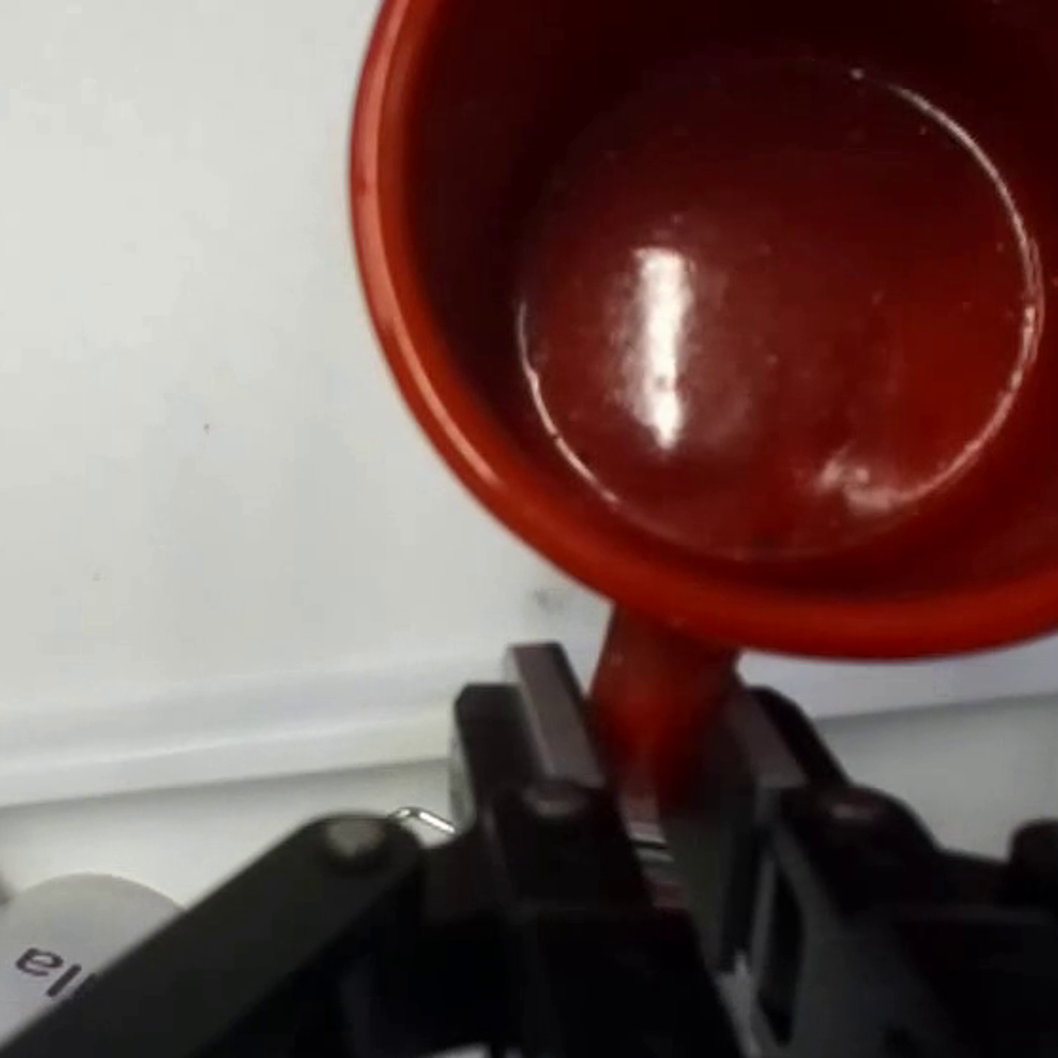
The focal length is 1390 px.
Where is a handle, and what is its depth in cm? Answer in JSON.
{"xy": [658, 692], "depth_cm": 15.2}
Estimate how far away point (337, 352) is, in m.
0.317
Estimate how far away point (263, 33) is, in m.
0.312
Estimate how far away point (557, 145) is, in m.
0.170
